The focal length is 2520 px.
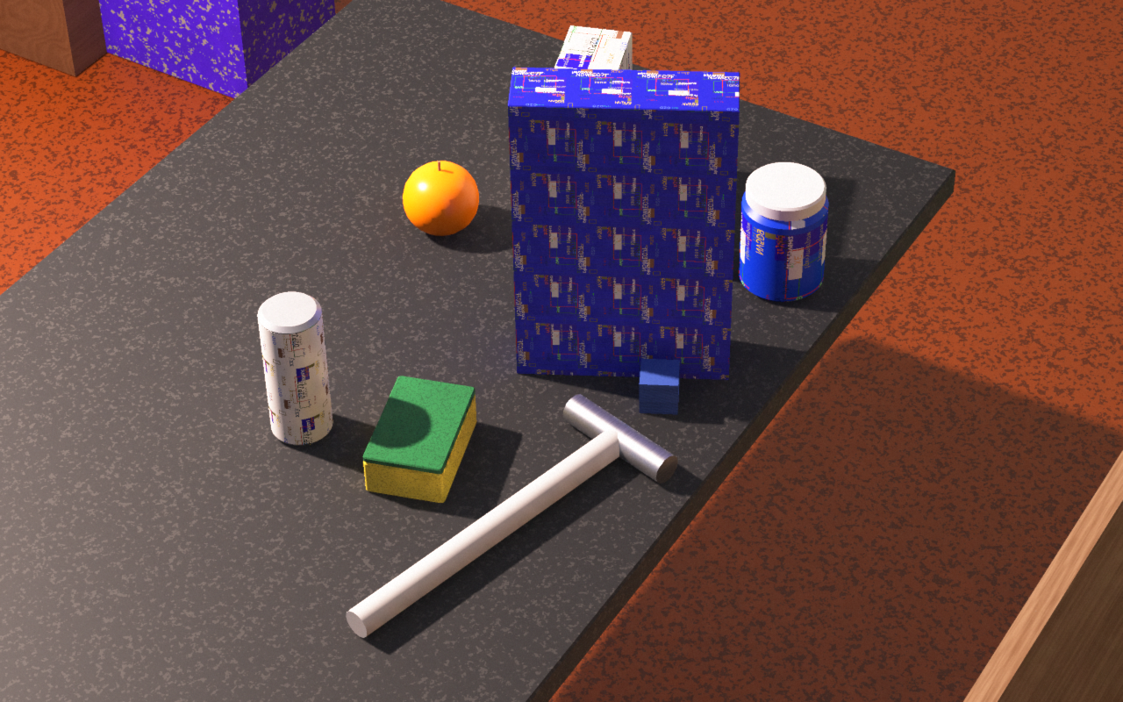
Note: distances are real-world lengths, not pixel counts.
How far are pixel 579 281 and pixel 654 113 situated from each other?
0.615 ft

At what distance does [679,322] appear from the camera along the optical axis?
2171 millimetres

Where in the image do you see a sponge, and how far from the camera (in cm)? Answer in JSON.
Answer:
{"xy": [420, 439], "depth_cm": 210.1}

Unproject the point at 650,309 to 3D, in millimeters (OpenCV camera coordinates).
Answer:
(77, -36, 2163)

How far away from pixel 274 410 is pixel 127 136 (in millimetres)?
1595

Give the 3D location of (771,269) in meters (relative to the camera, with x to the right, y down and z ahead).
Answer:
(0.189, -0.073, 2.261)

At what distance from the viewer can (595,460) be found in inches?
82.95

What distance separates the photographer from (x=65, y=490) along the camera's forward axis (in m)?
2.12

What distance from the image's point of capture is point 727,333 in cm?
217.6

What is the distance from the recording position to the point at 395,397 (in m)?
2.14

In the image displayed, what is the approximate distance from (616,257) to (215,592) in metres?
0.44

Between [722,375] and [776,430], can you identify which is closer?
[722,375]

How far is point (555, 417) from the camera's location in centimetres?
217.9

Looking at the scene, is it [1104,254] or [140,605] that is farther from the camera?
[1104,254]

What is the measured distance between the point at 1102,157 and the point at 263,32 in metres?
1.22

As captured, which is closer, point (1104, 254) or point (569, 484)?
point (569, 484)

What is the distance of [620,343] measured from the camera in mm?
2191

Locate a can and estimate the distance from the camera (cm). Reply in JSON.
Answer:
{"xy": [296, 368], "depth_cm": 209.3}

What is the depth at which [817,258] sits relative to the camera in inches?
89.23
